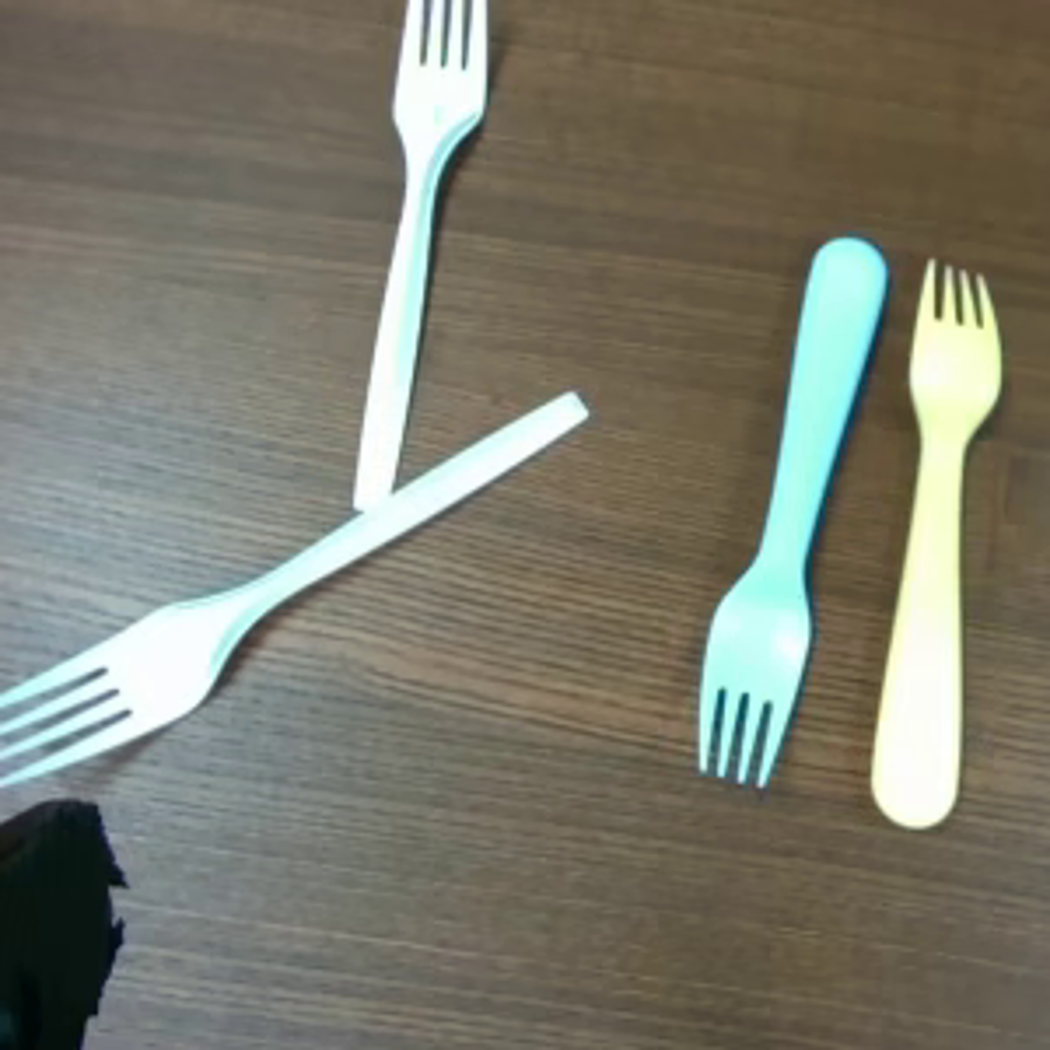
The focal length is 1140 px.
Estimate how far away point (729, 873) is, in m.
0.279
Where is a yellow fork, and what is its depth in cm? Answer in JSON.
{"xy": [957, 330], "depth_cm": 32.4}
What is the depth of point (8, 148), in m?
0.328
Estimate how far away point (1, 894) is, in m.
0.080
